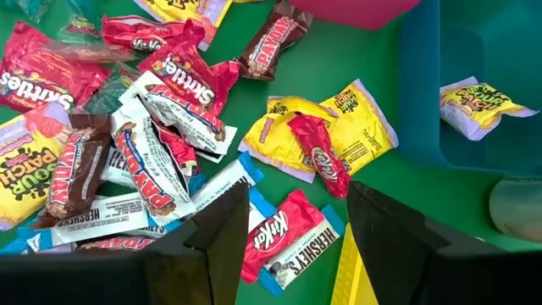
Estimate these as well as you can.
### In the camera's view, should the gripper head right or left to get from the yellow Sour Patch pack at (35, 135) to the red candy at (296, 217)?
right

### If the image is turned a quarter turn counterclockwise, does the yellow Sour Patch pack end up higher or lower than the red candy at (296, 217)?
lower

